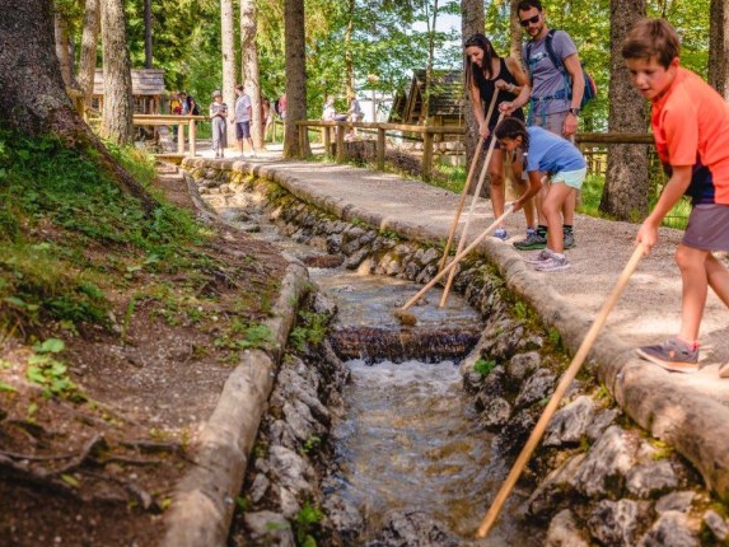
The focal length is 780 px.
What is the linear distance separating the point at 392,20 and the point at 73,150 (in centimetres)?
2951

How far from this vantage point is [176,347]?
421cm

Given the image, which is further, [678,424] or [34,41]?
[34,41]

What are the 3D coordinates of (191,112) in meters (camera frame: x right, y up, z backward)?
(-6.57, 6.11, -29.62)

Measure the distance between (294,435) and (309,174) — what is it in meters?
11.1

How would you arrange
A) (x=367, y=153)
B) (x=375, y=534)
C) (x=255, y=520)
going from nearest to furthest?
1. (x=255, y=520)
2. (x=375, y=534)
3. (x=367, y=153)

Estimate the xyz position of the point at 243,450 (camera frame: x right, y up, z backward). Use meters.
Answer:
(-0.51, -0.75, -3.29)

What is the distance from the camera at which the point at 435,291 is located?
25.2 ft

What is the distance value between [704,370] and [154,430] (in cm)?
260

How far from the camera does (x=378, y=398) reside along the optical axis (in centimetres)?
539

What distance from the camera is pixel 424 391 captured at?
550 cm

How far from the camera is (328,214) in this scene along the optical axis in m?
11.0

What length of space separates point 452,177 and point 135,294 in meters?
12.4

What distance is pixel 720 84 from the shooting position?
12.3 meters

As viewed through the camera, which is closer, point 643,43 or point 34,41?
point 643,43

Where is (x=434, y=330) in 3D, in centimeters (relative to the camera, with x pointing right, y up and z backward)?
(55, -45, -617)

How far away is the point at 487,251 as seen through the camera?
24.2 ft

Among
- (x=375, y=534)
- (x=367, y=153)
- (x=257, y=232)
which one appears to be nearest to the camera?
(x=375, y=534)

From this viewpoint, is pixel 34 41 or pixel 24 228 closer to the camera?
pixel 24 228

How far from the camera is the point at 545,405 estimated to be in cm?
442

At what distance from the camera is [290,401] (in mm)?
4338

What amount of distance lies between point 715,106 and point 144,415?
116 inches

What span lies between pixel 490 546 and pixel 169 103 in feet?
119
